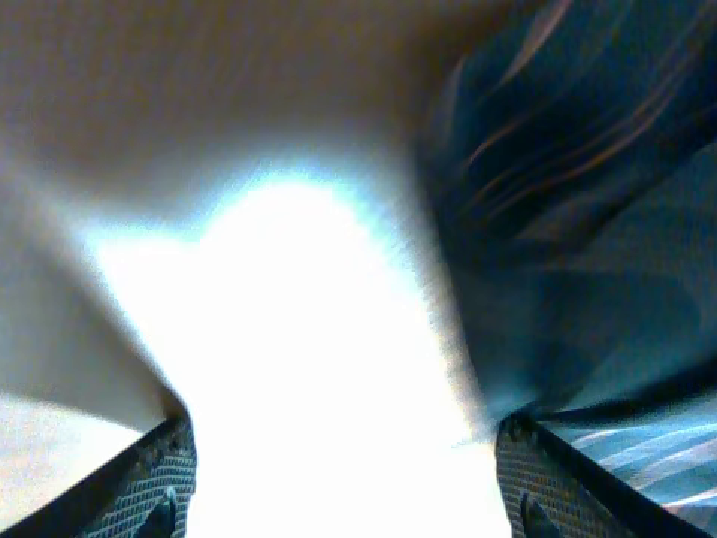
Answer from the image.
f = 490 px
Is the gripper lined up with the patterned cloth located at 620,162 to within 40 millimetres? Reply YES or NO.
NO.
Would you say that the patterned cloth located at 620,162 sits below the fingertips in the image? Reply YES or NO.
NO.
